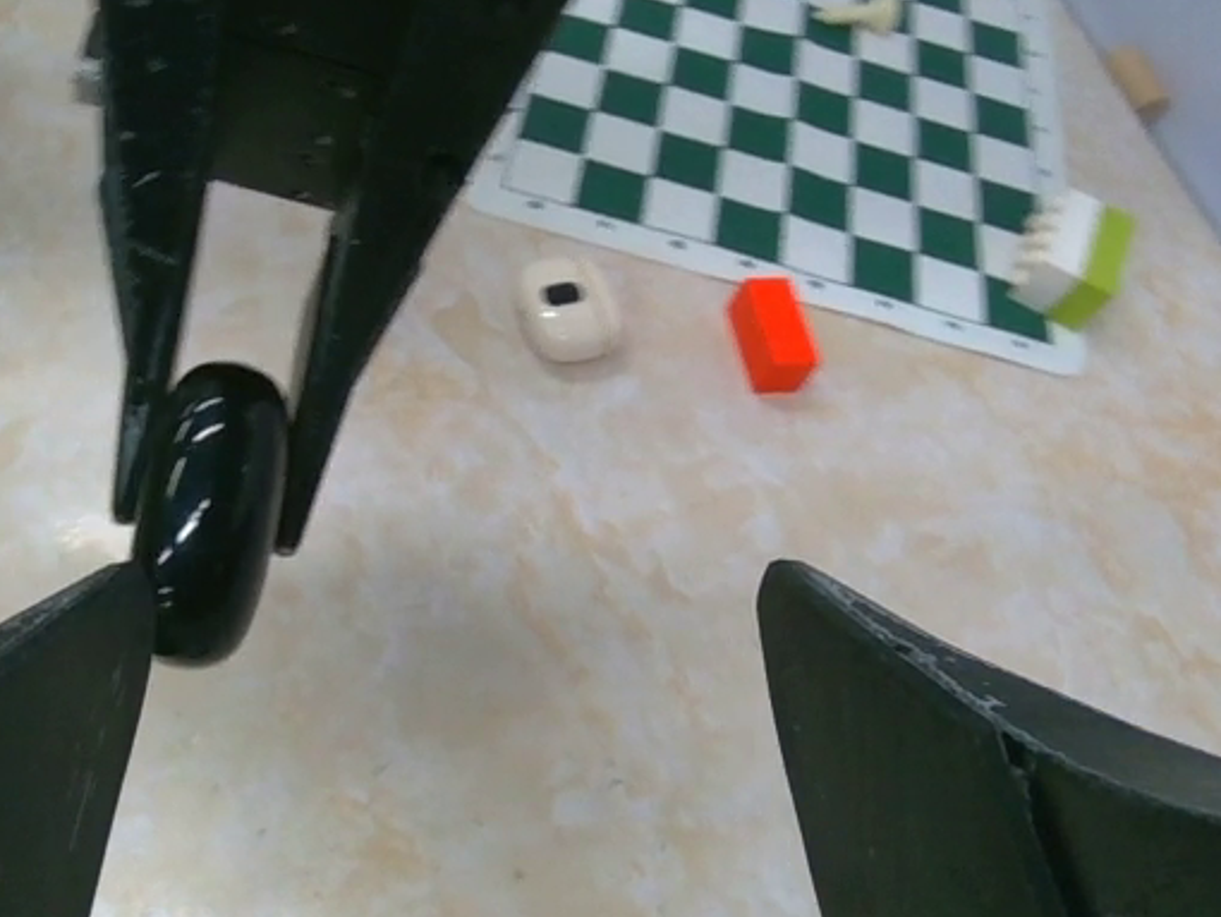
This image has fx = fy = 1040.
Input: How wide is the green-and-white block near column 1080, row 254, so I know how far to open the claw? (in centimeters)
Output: ~5.3 cm
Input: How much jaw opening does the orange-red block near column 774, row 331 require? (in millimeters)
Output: ~35 mm
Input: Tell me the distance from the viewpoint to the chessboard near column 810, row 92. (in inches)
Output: ~23.8 in
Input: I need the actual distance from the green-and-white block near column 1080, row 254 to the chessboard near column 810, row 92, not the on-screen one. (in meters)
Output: ~0.176 m
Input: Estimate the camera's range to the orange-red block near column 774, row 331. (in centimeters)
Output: ~47.8 cm
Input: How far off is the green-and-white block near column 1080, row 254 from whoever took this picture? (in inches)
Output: ~20.7 in
